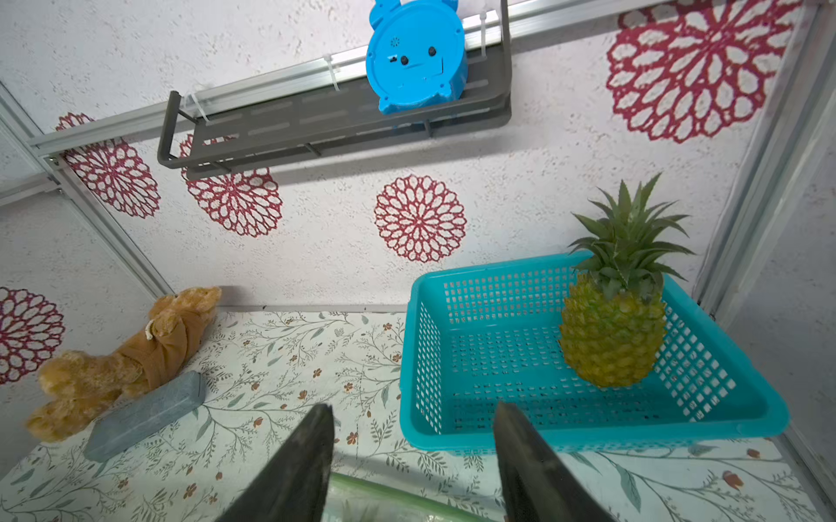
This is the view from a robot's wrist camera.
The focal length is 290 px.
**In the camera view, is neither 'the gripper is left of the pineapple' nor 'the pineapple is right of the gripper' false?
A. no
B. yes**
B. yes

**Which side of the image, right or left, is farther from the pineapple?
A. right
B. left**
B. left

